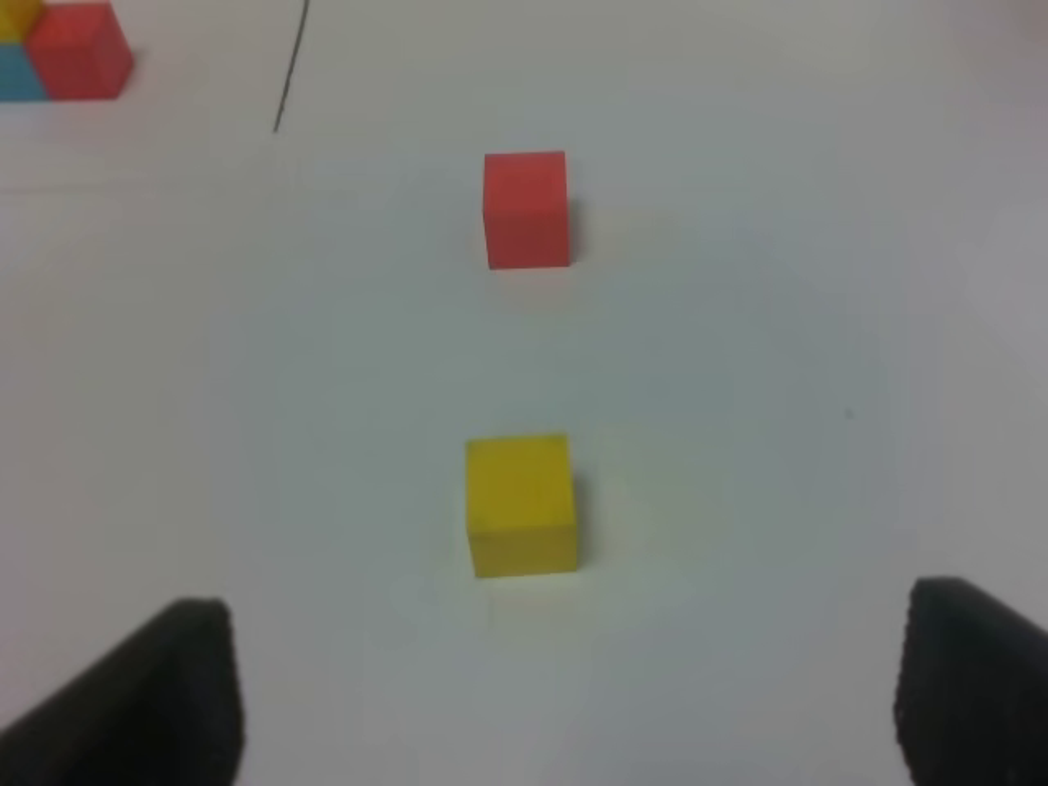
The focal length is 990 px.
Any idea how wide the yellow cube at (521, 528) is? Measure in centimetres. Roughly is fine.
~4 cm.
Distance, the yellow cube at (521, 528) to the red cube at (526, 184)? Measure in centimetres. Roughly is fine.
~18 cm.
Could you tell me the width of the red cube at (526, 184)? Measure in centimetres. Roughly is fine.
~4 cm.
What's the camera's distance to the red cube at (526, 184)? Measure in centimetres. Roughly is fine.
~47 cm.
